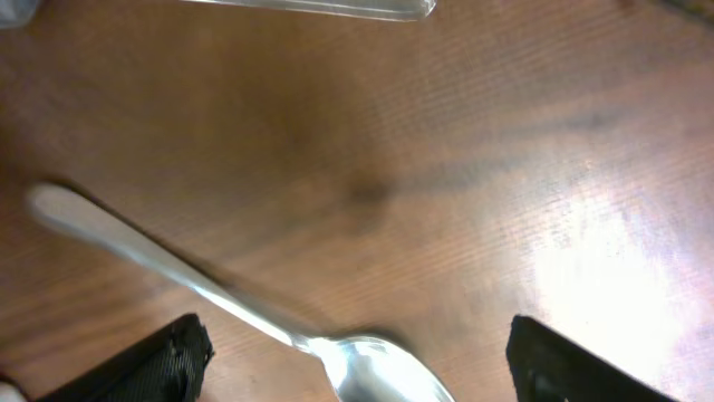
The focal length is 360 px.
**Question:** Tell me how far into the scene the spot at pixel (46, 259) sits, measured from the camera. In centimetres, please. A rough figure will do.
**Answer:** Approx. 15 cm

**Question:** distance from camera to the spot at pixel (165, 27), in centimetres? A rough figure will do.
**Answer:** Approx. 12 cm

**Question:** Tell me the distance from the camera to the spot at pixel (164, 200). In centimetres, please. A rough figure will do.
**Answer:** Approx. 14 cm

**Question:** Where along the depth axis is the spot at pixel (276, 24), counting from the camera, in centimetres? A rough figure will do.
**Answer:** Approx. 12 cm

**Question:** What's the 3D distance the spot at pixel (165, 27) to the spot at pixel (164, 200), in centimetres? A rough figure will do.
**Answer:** Approx. 6 cm

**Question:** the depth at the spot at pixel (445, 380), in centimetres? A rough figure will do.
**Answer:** Approx. 16 cm

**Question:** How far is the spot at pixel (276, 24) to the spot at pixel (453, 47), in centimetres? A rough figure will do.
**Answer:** Approx. 6 cm

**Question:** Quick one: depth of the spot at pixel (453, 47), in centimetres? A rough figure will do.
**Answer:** Approx. 12 cm

